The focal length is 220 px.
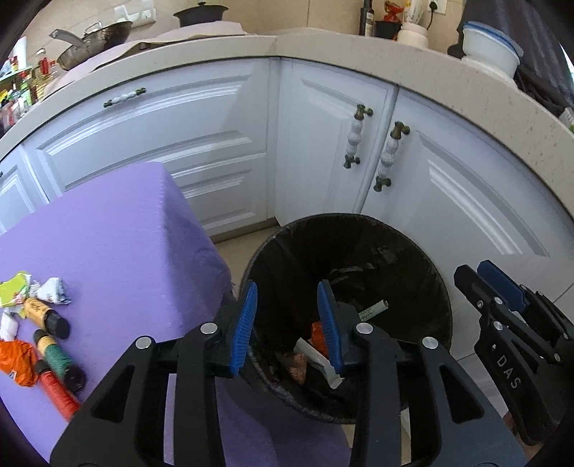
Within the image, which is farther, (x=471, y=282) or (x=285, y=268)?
(x=285, y=268)

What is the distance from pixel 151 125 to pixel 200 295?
495 millimetres

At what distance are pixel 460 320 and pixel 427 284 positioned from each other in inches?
3.40

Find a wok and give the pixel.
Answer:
(97, 39)

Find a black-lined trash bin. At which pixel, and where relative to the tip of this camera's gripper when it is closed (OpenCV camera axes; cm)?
[430, 273], offset (20.3, 2.3, 13.5)

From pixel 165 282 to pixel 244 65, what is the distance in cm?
55.6

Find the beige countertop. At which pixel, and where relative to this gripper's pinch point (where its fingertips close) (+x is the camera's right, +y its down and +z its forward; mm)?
(322, 47), offset (63, -369, 162)

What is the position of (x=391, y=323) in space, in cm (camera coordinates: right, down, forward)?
(17.0, 14.8, 31.4)

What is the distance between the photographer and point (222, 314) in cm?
8.8

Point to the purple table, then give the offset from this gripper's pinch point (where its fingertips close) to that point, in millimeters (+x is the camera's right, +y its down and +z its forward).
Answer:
(107, 229), offset (-186, -38, 43)

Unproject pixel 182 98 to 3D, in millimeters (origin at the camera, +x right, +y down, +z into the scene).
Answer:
(-271, -341, 443)

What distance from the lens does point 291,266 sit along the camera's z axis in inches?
11.86

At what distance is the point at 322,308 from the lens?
0.10 meters

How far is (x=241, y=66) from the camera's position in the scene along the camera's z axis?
44.4cm

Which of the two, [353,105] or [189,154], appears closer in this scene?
[353,105]

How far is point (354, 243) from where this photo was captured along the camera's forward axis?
333 mm

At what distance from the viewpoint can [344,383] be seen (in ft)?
0.90

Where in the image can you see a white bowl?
(491, 47)

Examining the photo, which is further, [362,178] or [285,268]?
[362,178]

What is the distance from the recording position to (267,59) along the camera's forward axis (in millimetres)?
452

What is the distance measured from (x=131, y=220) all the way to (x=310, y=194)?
455 millimetres

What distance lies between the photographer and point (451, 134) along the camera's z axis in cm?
19.3

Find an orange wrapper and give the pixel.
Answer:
(18, 359)
